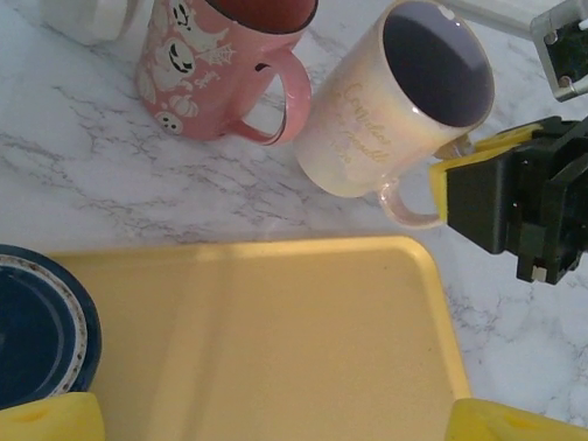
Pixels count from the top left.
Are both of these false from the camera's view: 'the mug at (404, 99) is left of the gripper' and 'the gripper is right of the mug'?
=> Yes
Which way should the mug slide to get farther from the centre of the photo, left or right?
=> Right
